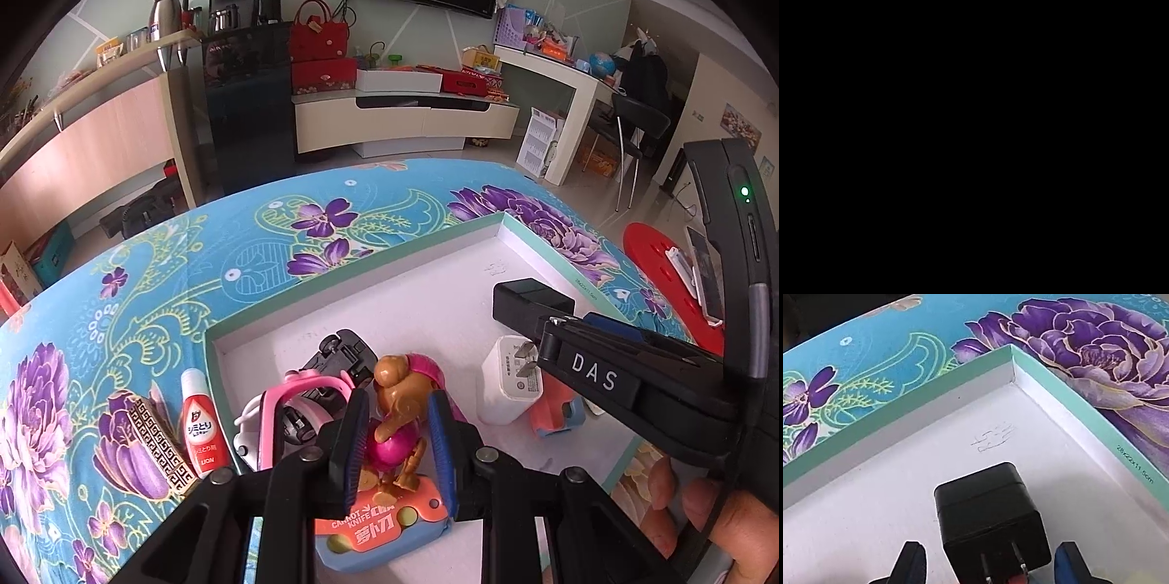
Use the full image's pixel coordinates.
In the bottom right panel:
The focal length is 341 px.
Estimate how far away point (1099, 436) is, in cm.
17.8
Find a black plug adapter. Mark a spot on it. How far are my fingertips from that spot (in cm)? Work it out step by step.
Where the fingertips would meet: at (990, 557), depth ≈ 12.9 cm
Black plug adapter: at (989, 519), depth ≈ 11.9 cm
Forward = object depth − fingertip depth = 11.9 − 12.9 = -1.0 cm
Right of the fingertips ≈ 0.0 cm
Down from the fingertips ≈ -1.7 cm
Straight-line distance = √(forward² + right² + down²) = √((-1.0)² + 0.0² + (-1.7)²) = 2.0 cm
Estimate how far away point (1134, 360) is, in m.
0.230
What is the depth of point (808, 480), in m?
0.201
